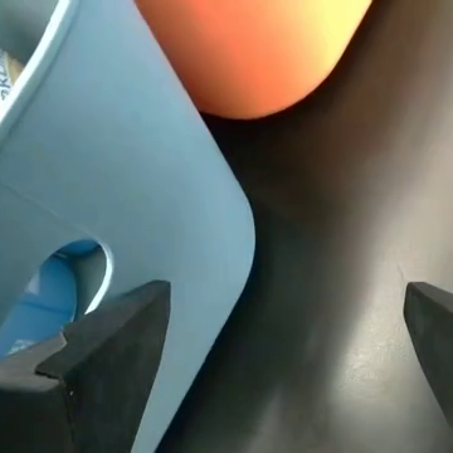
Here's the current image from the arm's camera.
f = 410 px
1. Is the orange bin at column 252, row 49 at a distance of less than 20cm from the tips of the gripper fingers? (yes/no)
yes
